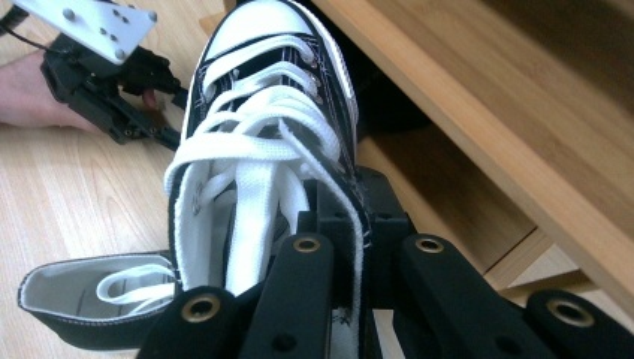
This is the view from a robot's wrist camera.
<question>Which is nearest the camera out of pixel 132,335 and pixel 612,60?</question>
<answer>Pixel 612,60.</answer>
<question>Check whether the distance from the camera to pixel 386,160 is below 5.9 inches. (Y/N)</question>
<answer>N.</answer>
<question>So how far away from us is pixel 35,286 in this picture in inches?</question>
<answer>8.0 inches.</answer>
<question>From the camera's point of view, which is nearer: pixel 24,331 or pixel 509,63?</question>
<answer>Pixel 509,63.</answer>
